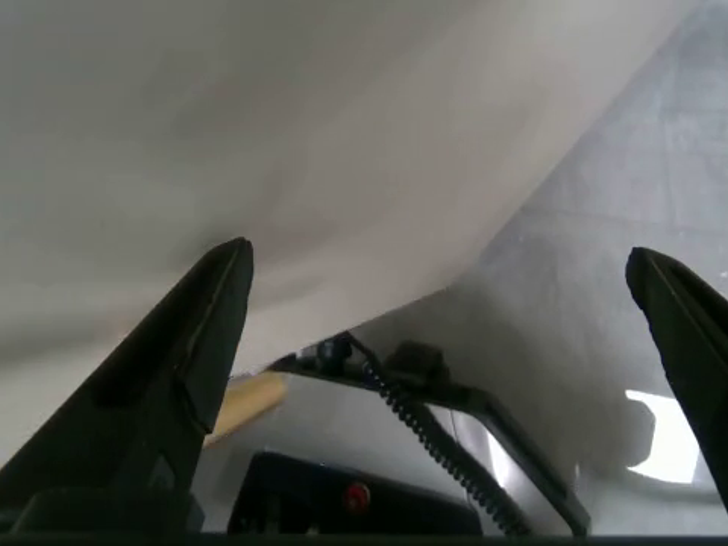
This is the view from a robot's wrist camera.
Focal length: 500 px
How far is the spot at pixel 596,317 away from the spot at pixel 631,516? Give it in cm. 27 centimetres
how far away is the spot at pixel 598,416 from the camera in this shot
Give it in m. 0.63 metres
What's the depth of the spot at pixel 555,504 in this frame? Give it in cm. 43 centimetres
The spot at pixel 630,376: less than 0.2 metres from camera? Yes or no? no
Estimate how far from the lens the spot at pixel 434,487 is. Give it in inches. 18 inches
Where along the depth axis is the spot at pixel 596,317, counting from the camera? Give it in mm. 618 millimetres
